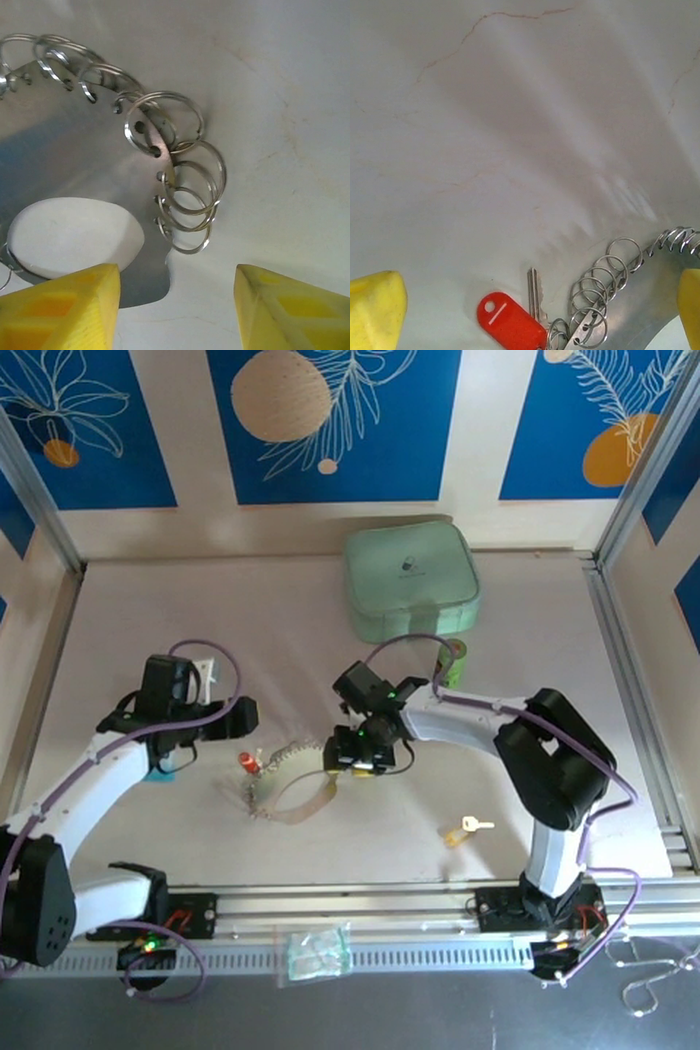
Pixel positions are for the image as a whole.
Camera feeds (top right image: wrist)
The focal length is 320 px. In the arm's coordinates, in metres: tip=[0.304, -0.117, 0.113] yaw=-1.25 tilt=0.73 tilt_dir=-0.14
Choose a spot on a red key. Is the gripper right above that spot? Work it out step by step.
Red key: pixel (511, 327)
Where the gripper would land: (476, 260)
Offset right in the picture ≈ 0.020 m
Offset up in the picture ≈ -0.038 m
Picture right, in the arm's axes = (cos(yaw), sin(yaw)) = (cos(-1.25), sin(-1.25)) = (0.315, -0.949)
Picture up, in the arm's axes = (-sin(yaw), cos(yaw)) = (0.949, 0.315)
Move = offset right * picture right + offset up * picture up = 0.020 * (0.315, -0.949) + (-0.038) * (0.949, 0.315) = (-0.030, -0.031) m
Goal = tip + move = (0.304, -0.117) + (-0.030, -0.031) = (0.274, -0.148) m
Distance to move = sqrt((-0.030)^2 + (-0.031)^2) = 0.043 m
Lined up (within 0.02 m)? 0.043 >= 0.02, so no
